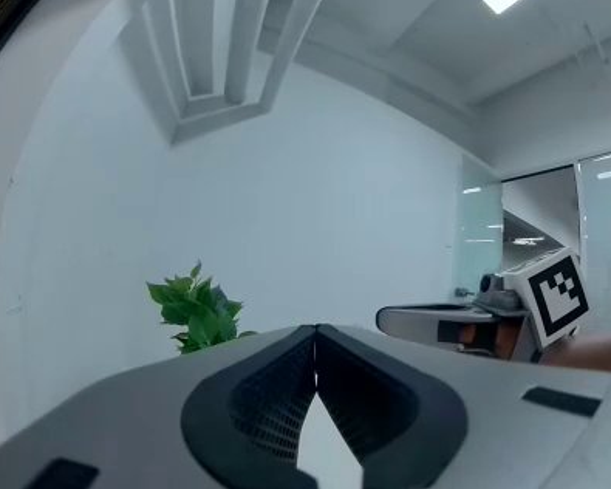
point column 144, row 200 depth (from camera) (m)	1.061
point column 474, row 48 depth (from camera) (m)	1.638
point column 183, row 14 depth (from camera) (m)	0.670
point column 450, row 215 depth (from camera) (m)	1.944
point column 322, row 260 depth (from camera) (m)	1.505
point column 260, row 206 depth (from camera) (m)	1.385
